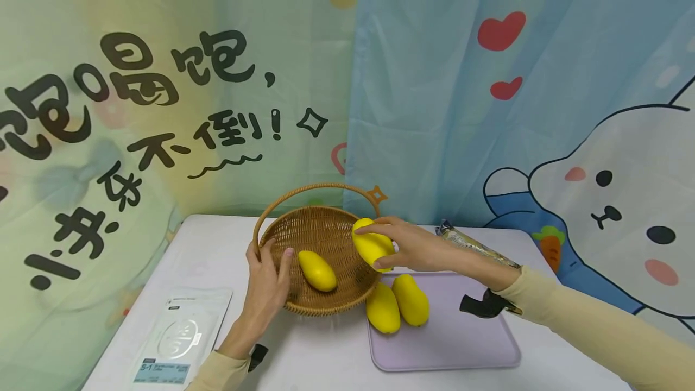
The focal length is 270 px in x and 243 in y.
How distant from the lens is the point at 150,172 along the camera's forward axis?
583 millimetres

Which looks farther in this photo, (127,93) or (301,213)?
(301,213)

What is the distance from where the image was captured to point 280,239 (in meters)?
0.628

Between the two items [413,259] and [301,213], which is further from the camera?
[301,213]

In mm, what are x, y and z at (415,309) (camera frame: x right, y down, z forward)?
(159, 261, 555)

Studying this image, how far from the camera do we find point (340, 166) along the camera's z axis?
2.297ft

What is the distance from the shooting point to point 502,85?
52.5cm

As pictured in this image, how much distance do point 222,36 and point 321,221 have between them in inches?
18.71

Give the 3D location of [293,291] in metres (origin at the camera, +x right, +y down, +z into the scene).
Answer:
(-0.097, 0.231, 0.584)

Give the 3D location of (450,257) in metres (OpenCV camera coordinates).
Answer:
(0.142, 0.087, 0.341)

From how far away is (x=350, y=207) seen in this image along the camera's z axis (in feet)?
2.623

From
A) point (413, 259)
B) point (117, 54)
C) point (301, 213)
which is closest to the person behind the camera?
point (413, 259)

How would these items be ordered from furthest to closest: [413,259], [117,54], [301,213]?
[301,213], [117,54], [413,259]

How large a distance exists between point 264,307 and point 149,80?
0.475 metres

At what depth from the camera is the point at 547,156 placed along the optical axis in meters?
0.625

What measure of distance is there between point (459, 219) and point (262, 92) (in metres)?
0.674

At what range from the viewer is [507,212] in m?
0.763

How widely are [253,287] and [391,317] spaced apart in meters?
0.273

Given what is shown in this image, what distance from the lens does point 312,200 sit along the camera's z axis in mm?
804

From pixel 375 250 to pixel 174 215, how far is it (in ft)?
1.778

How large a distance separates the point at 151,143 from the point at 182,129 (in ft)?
0.223

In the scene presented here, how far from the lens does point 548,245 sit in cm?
75.2
